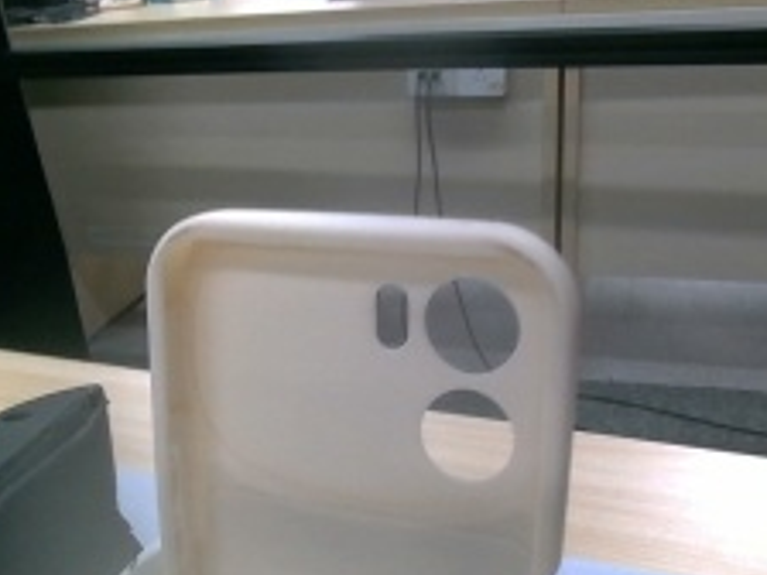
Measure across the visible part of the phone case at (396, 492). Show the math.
Real size: about 8.2 cm
Edge pixels: (162, 492), (563, 492)
Size in pixels = 563 - 162 = 401 px
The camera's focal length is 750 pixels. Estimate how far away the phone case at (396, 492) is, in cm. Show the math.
Distance = focal length * real size / size in pixels = 750 * 8.2 / 401 = 15.3 cm
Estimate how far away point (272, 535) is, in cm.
15.8
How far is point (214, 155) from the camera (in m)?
1.515
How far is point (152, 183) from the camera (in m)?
1.594
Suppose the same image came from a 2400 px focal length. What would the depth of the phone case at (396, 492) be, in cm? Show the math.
Distance = focal length * real size / size in pixels = 2400 * 8.2 / 401 = 49.1 cm
